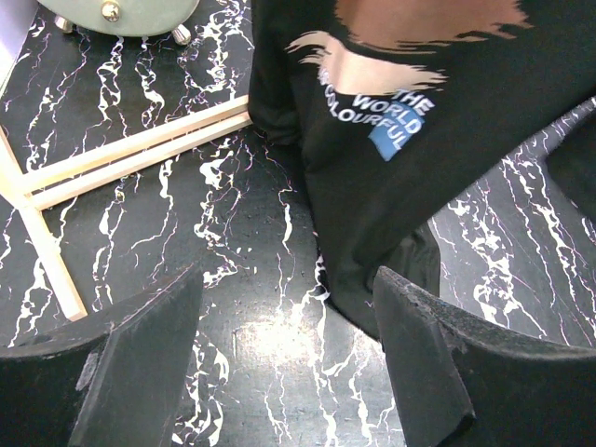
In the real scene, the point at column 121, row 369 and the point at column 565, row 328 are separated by 492 millimeters, point to point.
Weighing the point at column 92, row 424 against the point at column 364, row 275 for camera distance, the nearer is the point at column 92, row 424.
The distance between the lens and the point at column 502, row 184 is 496 millimeters.
